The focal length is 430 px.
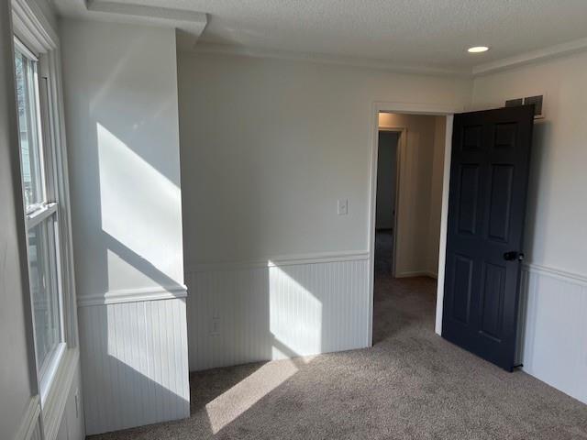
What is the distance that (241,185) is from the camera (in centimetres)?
311

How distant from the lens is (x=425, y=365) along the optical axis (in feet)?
10.8

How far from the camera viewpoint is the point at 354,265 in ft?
11.5

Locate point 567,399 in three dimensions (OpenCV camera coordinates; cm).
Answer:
(180, 118, 286)

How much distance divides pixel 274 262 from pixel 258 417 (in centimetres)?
108

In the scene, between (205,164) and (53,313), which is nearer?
(53,313)

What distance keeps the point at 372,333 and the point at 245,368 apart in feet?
4.09

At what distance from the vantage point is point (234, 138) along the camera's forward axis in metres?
3.05

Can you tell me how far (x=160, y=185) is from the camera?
2408 mm

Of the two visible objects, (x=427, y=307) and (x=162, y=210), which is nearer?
(x=162, y=210)

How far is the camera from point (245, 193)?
3125 mm

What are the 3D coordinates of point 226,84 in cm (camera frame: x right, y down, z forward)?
(-46, -93, 299)

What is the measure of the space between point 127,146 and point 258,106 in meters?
1.08

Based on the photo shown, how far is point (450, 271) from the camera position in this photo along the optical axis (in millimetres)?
3686

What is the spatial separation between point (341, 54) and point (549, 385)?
275 centimetres

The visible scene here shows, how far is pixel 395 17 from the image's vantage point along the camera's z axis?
227 cm

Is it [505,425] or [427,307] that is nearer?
[505,425]

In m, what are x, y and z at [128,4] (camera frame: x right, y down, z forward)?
(-0.80, -1.05, 2.11)

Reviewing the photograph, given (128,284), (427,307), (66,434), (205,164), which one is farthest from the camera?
(427,307)

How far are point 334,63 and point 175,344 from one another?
2231mm

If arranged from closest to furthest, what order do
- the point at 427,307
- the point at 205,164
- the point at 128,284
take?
1. the point at 128,284
2. the point at 205,164
3. the point at 427,307

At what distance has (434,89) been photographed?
3.55 m

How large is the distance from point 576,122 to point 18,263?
3180 millimetres
